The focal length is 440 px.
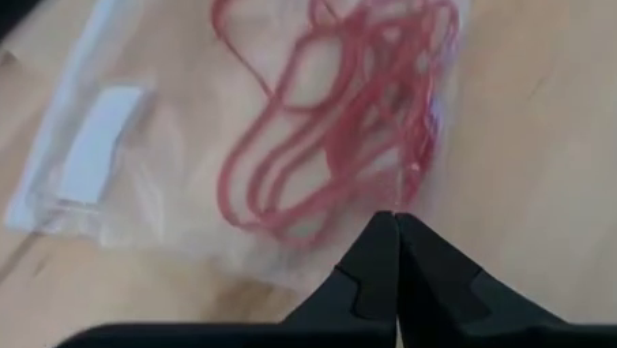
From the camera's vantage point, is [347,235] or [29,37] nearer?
[347,235]

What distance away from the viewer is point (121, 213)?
0.510ft

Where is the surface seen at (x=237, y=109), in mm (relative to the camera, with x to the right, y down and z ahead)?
(-24, -22, 155)

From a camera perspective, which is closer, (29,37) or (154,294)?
(154,294)

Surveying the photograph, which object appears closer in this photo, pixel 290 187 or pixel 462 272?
pixel 462 272

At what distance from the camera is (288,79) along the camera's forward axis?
0.154 m

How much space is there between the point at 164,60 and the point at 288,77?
55 mm

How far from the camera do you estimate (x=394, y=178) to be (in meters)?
0.128

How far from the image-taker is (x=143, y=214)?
0.499 ft

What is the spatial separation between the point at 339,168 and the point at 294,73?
0.042 m

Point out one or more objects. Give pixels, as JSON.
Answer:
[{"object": "red rubber bands", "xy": [331, 103]}, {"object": "clear plastic bag", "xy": [135, 130]}]

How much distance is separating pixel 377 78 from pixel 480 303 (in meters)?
0.094

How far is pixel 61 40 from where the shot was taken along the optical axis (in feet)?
0.674

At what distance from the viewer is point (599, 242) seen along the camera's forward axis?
104 millimetres

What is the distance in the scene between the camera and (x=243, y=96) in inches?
6.17

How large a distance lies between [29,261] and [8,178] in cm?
3.9

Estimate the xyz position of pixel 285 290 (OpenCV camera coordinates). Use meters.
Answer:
(-0.006, 0.033, 0.127)

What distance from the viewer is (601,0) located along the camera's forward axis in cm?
12.8
